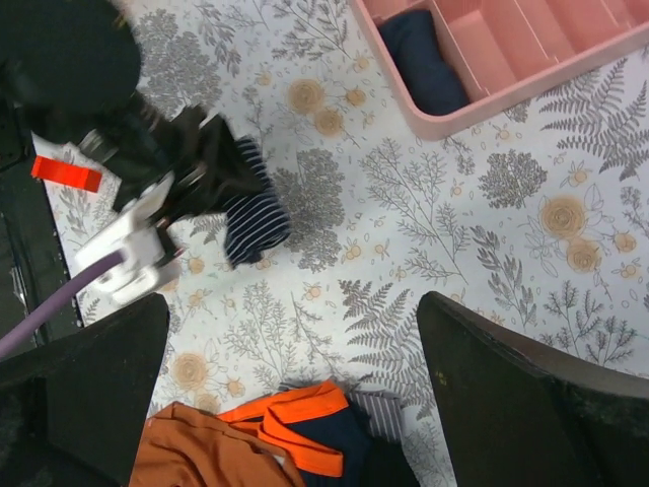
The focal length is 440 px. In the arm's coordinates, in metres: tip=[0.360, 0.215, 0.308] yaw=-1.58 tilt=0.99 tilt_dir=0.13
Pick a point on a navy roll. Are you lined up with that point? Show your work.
Navy roll: pixel (418, 56)
Spot straight below the gripper: (358, 295)
Gap right in the picture ≈ 0.063 m
Gap up in the picture ≈ 0.218 m
Picture right, in the arm's axes = (cos(yaw), sin(yaw)) = (cos(-1.58), sin(-1.58)) = (-0.009, -1.000)
Picture up, in the arm's axes = (-sin(yaw), cos(yaw)) = (1.000, -0.009)
Move = gap right · picture right + gap up · picture up = 0.063 · (-0.009, -1.000) + 0.218 · (1.000, -0.009) = (0.217, -0.065) m
Target = tip + move = (0.360, 0.215) + (0.217, -0.065) = (0.577, 0.150) m
Distance to move = √(0.217² + (-0.065)²) = 0.227 m
Lined up (within 0.02 m)? 0.227 ≥ 0.02, so no
